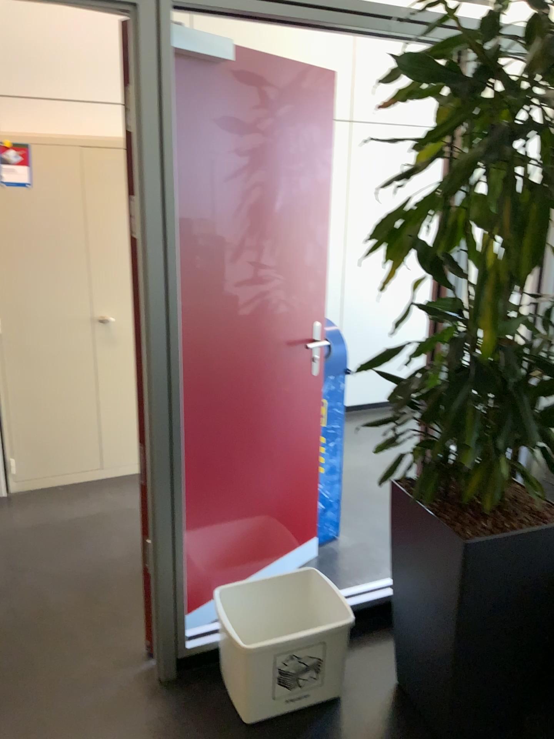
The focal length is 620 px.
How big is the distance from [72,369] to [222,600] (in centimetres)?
180

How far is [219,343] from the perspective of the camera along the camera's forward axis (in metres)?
2.19

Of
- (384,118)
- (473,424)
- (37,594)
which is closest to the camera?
(473,424)

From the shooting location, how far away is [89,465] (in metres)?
3.62

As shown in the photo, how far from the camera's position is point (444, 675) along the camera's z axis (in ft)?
6.00

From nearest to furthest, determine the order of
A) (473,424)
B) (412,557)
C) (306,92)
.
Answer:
(473,424) < (412,557) < (306,92)

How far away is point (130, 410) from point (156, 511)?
5.48 feet

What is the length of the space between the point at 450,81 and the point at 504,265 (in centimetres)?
47

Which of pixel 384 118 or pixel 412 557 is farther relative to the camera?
pixel 384 118

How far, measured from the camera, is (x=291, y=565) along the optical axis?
2691mm

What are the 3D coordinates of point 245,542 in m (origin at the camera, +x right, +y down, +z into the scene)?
(-0.12, 0.73, 2.49)

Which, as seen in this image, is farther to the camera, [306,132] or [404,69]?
[306,132]

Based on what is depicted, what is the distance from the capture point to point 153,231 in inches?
69.6

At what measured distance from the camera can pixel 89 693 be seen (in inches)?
81.4

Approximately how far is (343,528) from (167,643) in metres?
1.29

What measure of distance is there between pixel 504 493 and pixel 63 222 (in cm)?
257

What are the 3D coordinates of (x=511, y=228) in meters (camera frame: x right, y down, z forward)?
(0.56, -0.31, 1.46)

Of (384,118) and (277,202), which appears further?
(384,118)

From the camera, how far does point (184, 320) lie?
2.06m

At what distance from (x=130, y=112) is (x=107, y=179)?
161cm

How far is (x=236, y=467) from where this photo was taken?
2.38 meters

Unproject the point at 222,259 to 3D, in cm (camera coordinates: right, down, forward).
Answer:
(-19, -35, 213)

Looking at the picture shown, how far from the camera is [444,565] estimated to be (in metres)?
1.76
